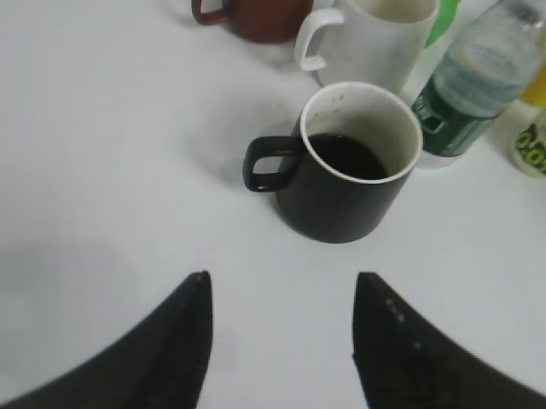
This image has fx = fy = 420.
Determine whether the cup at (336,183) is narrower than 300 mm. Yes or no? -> Yes
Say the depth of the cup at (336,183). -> 25.9 cm
